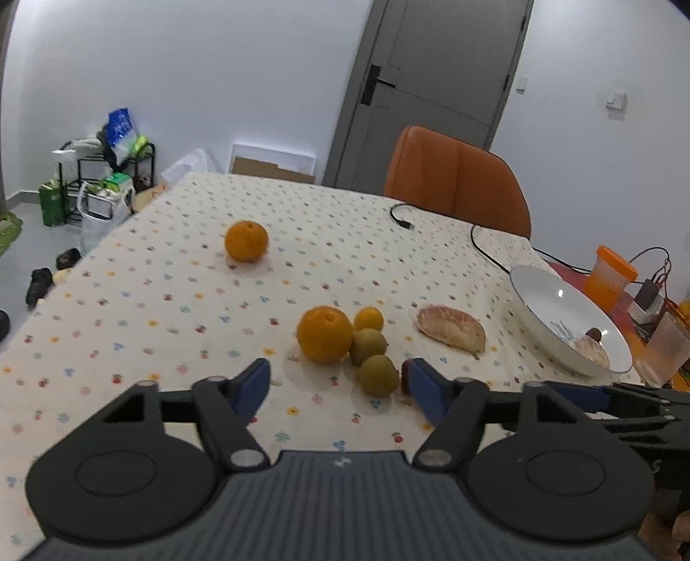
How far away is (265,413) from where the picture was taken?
17.4cm

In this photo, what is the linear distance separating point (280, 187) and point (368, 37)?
4.476 ft

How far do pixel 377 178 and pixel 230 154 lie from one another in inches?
32.25

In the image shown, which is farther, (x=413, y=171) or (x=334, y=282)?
(x=413, y=171)

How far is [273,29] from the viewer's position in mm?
1201

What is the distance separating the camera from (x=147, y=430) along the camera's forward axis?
61 mm

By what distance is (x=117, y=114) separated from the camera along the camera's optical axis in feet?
3.87

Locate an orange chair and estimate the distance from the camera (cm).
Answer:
[457,181], 73.4 cm

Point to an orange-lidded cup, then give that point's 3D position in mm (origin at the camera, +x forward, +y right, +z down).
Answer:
[610, 276], at (434, 491, -21)

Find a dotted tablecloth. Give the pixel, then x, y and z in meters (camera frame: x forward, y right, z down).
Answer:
[173,302], at (0.226, -0.132, 0.011)

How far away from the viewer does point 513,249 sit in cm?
56.4

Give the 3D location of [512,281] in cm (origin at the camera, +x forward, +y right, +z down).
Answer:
(33.1, 19.4, -0.8)

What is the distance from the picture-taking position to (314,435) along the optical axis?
0.17 metres

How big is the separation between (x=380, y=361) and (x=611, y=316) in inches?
22.64

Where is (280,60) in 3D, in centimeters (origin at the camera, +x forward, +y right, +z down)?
(130.8, -31.5, -115.4)

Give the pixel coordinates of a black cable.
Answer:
[493, 260]

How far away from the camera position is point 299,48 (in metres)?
1.28

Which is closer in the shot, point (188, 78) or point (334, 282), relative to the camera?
point (334, 282)

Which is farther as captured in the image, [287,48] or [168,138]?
[168,138]

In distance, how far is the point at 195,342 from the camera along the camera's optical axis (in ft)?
0.66

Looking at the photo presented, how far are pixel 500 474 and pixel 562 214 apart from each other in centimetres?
139.3

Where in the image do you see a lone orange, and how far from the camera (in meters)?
(246, 241), 0.282 meters
